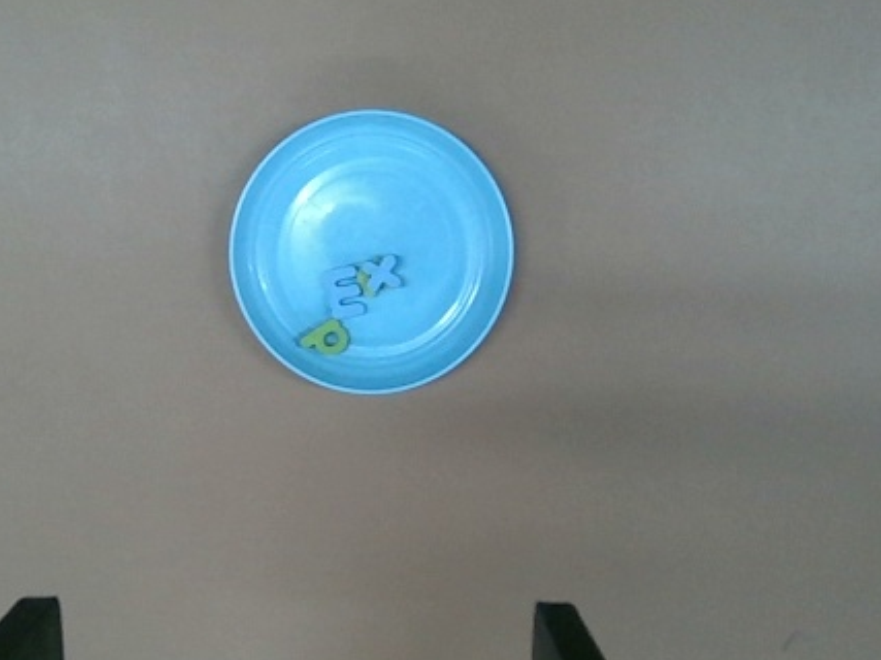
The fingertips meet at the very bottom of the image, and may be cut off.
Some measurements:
Prompt: Does aligning the hand with the blue plate at pixel (405, 201) involve moving right? True or false?
Response: True

Prompt: If we only count the gripper's forward direction, how far is the blue plate at pixel (405, 201) from the fingertips?
Response: About 425 mm

